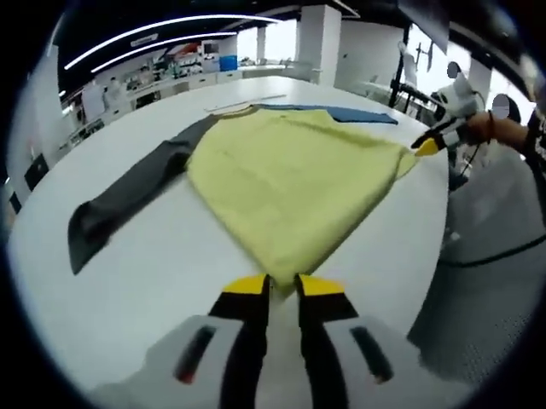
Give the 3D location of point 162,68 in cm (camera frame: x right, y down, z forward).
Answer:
(-365.7, -407.7, 349.1)

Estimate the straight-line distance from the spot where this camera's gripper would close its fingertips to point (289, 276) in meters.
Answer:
0.015

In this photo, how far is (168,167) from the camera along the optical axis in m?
0.212

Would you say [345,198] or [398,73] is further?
[398,73]

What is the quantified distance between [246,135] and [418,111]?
86.29 inches

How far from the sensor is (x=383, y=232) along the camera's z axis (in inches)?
6.58

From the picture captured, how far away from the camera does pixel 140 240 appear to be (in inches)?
5.79

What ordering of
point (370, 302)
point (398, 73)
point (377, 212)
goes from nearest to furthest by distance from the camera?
point (370, 302) < point (377, 212) < point (398, 73)

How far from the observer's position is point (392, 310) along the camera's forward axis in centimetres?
10.9

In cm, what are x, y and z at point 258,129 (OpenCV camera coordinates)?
(-4.3, -13.3, 32.1)

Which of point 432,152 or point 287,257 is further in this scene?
point 432,152

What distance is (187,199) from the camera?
192mm

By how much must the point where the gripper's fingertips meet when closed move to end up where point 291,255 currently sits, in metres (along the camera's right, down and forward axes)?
(0.011, -0.005, 0.020)

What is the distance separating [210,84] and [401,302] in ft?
8.630

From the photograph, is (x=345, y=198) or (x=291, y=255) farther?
(x=345, y=198)

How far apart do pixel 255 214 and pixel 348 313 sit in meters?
0.133

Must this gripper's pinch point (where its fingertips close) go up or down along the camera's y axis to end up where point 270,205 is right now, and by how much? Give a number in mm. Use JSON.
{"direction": "up", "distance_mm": 45}

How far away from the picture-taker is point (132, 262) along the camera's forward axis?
0.421ft

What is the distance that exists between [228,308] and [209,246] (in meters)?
0.090

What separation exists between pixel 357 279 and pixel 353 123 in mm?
396

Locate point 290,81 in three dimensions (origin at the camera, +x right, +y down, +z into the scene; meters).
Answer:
(0.056, -0.693, 0.882)

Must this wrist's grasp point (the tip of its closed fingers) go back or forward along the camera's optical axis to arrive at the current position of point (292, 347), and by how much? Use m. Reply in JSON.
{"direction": "back", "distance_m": 0.029}

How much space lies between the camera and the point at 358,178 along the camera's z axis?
0.228m

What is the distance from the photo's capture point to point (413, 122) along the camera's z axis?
1.768 feet

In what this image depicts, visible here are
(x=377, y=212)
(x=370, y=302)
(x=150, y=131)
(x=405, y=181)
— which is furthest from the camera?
(x=150, y=131)

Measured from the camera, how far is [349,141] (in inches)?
12.07

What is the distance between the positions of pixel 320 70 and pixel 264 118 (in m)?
3.879
